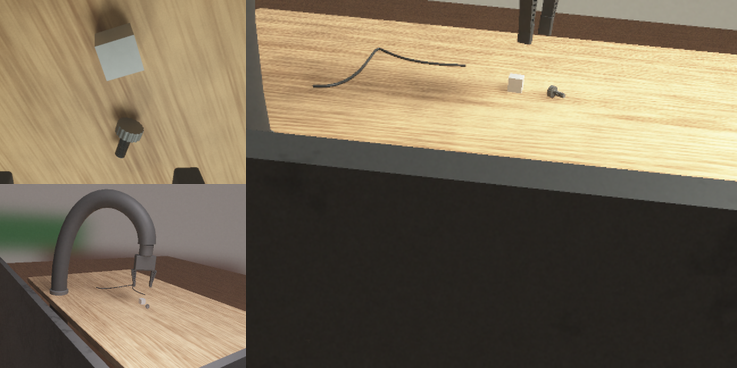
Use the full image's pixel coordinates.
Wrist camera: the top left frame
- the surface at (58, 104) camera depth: 0.215 meters
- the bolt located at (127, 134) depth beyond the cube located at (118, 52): 0.036 meters
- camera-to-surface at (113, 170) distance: 0.249 meters
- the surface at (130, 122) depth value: 0.220 meters
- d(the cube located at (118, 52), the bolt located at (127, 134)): 0.063 meters
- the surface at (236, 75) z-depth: 0.214 meters
